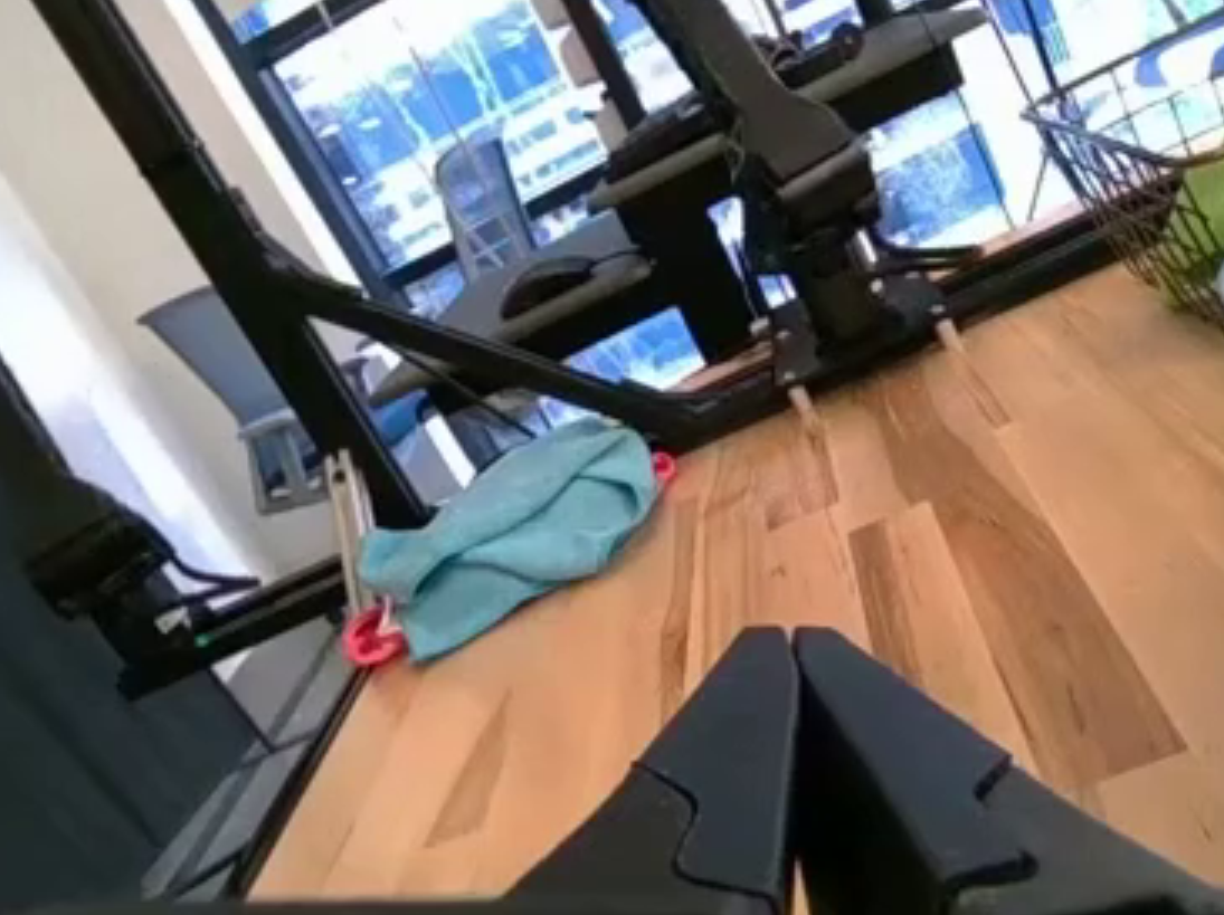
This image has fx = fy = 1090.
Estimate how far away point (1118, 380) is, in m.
0.566
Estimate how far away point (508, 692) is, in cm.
57.2
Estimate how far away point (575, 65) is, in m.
2.395
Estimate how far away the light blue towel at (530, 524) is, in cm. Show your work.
True span ≈ 18.1 cm
Edge pixels: (392, 597), (648, 462)
Span in pixels = √((648 - 392)² + (597 - 462)²) = 289 px
Distance = focal length · true span / span in pixels = 1090 · 18.1 / 289 = 68.3 cm
